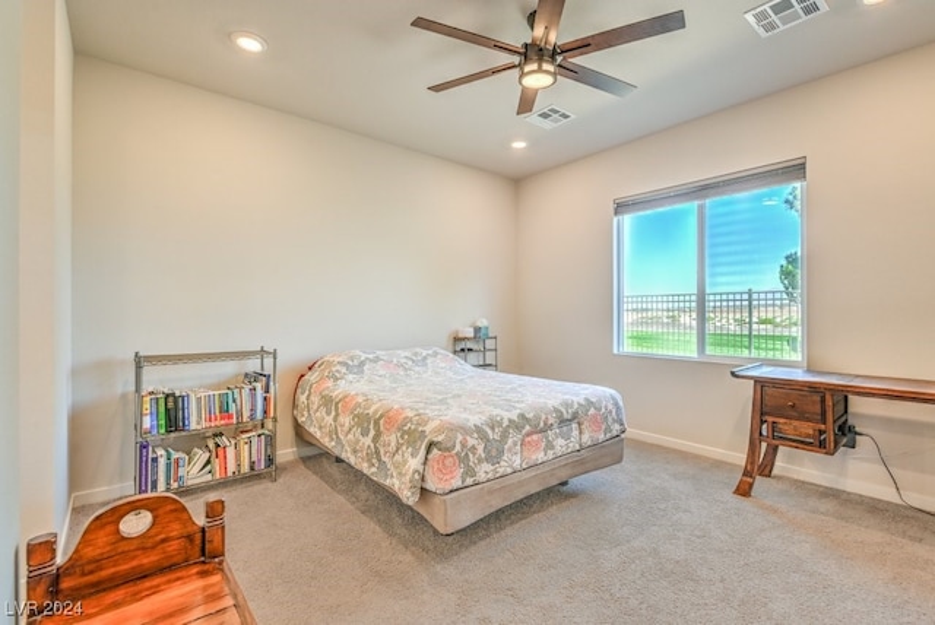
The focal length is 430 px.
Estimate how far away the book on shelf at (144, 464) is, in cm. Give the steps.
Opposite edges: (144, 441), (144, 493)
Physical size ≈ 31.7 cm
Size in pixels = 493 - 441 = 52 px
Distance from the camera = focal length · physical size / size in pixels = 430 · 31.7 / 52 = 262.1 cm
